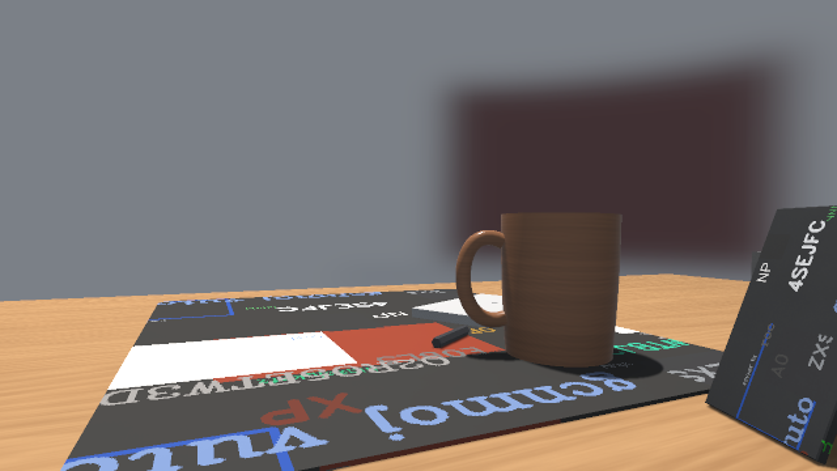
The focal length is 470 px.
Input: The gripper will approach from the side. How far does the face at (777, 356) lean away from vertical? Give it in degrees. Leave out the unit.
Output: 21
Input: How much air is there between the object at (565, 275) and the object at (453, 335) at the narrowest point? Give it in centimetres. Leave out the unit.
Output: 3
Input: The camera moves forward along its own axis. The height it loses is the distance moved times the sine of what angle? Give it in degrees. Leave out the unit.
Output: 0
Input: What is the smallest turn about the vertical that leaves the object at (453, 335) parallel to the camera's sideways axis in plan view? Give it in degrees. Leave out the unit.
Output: 61
